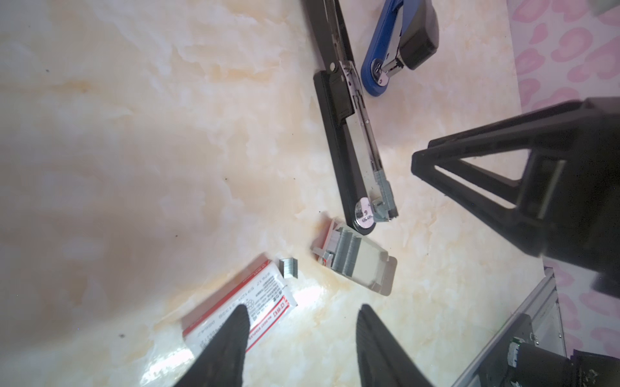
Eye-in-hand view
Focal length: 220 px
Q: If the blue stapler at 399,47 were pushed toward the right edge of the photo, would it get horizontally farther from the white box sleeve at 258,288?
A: yes
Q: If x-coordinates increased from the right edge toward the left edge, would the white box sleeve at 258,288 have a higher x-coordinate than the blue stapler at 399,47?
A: yes
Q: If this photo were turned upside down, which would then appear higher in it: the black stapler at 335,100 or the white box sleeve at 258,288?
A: the white box sleeve
